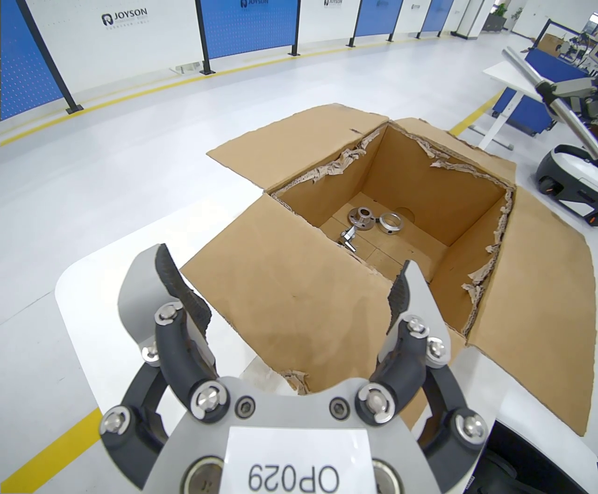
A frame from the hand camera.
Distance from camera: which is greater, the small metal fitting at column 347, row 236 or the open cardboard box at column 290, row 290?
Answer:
the small metal fitting
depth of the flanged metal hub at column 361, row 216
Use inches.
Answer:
17.5 inches
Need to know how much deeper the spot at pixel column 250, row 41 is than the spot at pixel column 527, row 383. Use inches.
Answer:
98.1 inches
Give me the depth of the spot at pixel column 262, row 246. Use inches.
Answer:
8.6 inches
